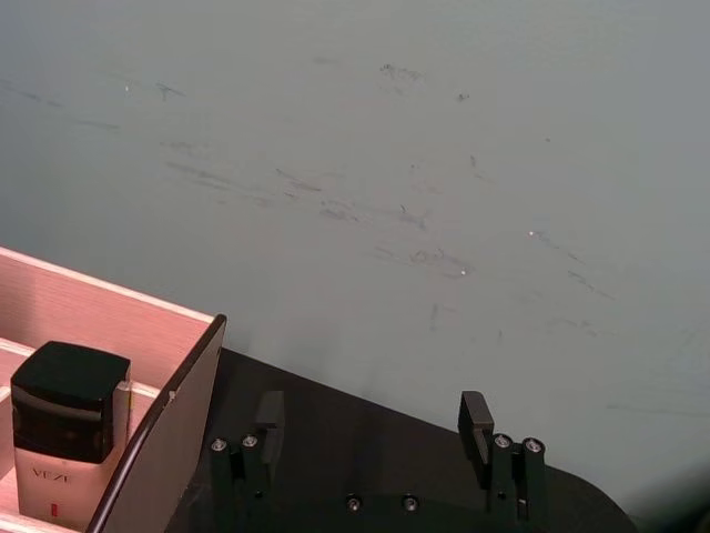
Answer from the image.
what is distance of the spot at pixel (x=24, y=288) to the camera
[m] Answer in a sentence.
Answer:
The spot at pixel (x=24, y=288) is at a depth of 0.254 meters.
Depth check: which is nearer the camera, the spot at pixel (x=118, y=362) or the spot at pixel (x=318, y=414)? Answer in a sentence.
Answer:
Of the two, the spot at pixel (x=118, y=362) and the spot at pixel (x=318, y=414), the one nearest the camera is the spot at pixel (x=118, y=362).
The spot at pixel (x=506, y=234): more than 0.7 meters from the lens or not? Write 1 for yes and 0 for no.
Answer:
0
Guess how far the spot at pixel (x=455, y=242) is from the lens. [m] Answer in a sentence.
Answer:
The spot at pixel (x=455, y=242) appears at a camera distance of 0.361 meters.
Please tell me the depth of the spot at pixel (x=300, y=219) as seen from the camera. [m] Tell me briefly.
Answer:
The depth of the spot at pixel (x=300, y=219) is 0.376 meters.
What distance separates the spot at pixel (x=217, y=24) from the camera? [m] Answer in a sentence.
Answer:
The estimated depth of the spot at pixel (x=217, y=24) from the camera is 0.322 meters.
